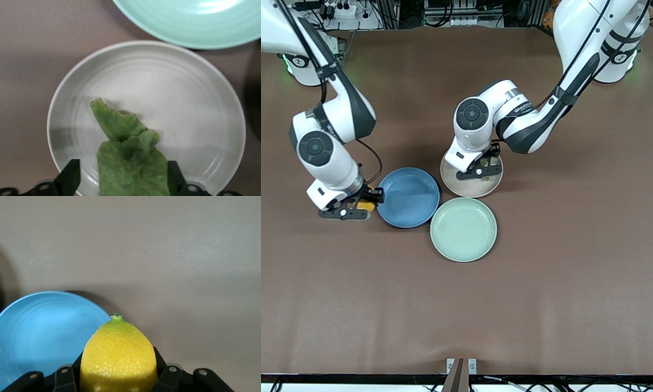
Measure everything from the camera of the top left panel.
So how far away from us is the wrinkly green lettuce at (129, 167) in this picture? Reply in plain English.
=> By my estimate, the wrinkly green lettuce at (129, 167) is 18.4 cm from the camera.
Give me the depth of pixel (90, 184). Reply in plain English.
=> Pixel (90, 184) lies at roughly 21.0 cm from the camera.
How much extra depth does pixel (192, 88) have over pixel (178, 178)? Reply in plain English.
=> Subtracting the depth of pixel (178, 178) from that of pixel (192, 88) gives 5.2 cm.
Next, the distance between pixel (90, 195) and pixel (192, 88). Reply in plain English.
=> Going straight from pixel (90, 195) to pixel (192, 88) covers 16.6 cm.
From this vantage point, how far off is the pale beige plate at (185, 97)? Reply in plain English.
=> Seen from the camera, the pale beige plate at (185, 97) lies at a depth of 18.0 cm.
